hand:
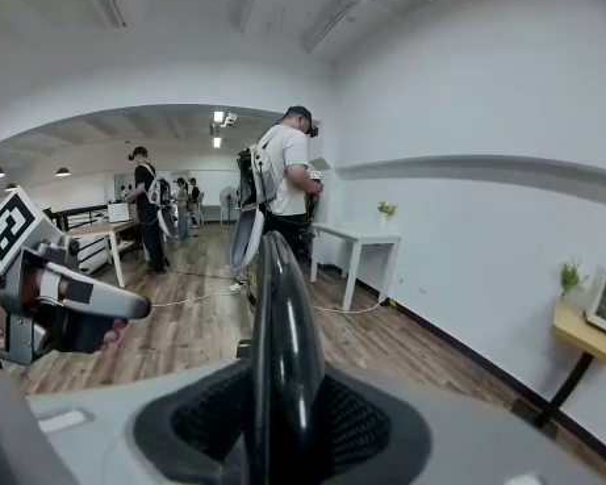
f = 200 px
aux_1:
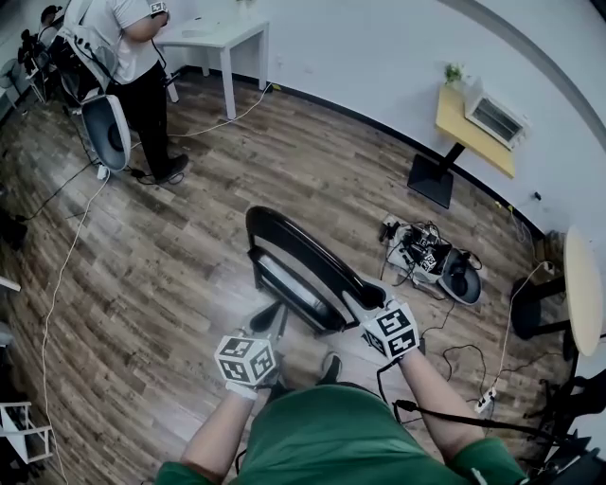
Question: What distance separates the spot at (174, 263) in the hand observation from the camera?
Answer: 9.3 feet.

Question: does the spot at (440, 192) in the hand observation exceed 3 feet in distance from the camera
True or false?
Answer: True.

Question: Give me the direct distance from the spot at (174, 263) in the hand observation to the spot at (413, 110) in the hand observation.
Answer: 12.1 feet.

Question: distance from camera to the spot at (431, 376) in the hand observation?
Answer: 3.5 feet.

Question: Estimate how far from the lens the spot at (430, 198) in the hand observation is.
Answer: 5.4 feet.

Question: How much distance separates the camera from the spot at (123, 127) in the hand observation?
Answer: 12.9 feet.

